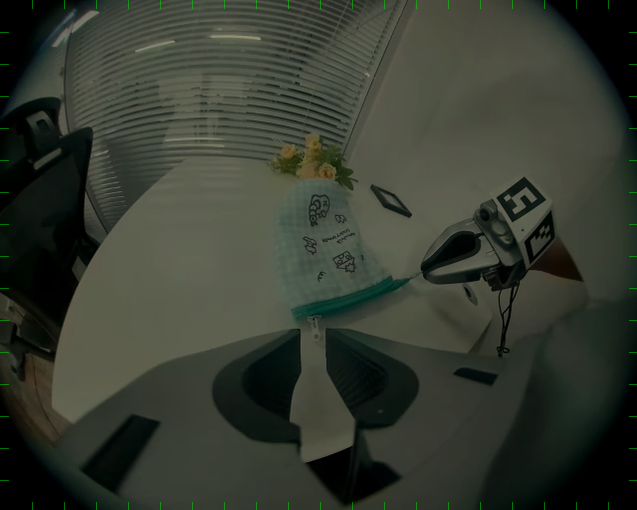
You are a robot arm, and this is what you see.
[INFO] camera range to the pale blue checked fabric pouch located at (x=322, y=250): 19.1 cm.
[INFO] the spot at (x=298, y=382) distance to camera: 10.5 cm.
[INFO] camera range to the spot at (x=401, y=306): 18.9 cm.
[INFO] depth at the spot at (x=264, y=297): 15.2 cm.
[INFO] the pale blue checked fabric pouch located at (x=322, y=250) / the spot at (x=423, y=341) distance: 18.1 cm.
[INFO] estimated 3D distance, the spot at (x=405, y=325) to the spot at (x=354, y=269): 10.2 cm.
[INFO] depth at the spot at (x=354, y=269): 17.6 cm.
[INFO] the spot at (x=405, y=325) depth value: 16.9 cm.
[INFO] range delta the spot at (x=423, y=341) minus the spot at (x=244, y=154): -25.2 cm.
